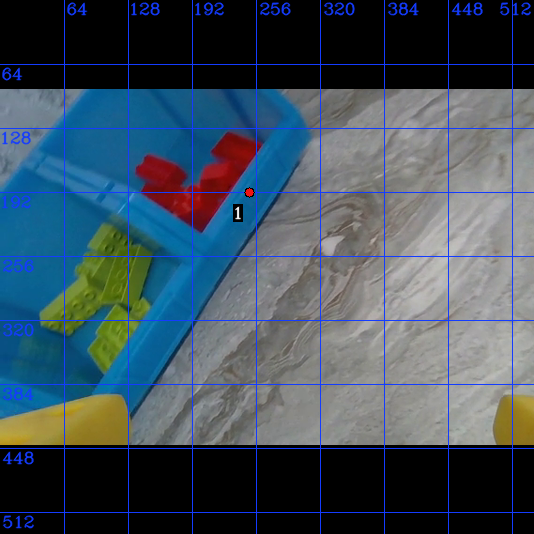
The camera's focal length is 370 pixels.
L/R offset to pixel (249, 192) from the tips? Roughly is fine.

I'd say 5 cm left.

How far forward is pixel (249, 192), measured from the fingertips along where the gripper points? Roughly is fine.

Close to 24 cm.

